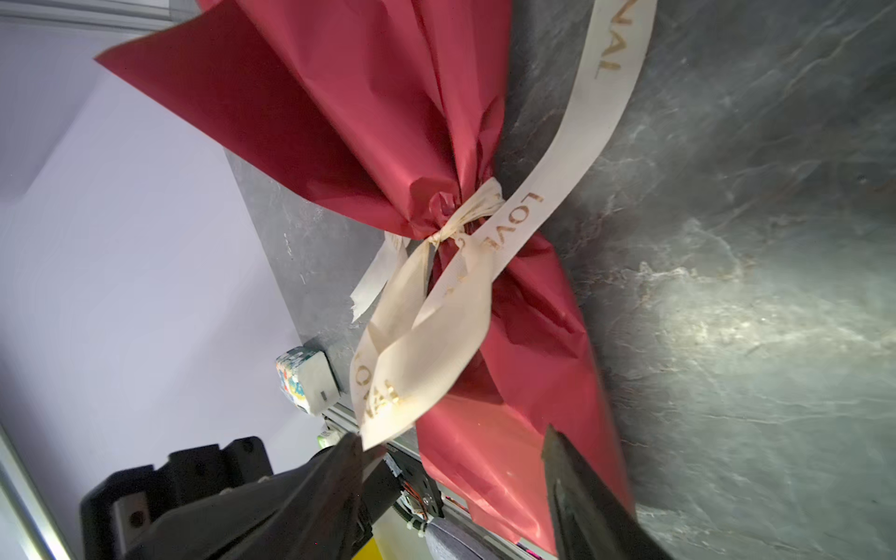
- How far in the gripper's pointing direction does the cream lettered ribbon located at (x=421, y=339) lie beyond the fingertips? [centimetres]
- Something like 2.8 cm.
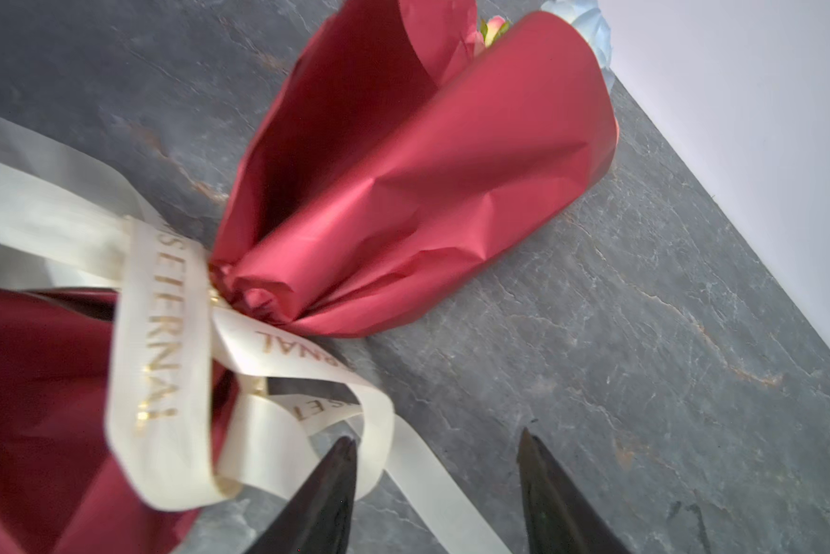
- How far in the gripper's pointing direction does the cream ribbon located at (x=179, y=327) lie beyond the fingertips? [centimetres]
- Something like 3.0 cm.
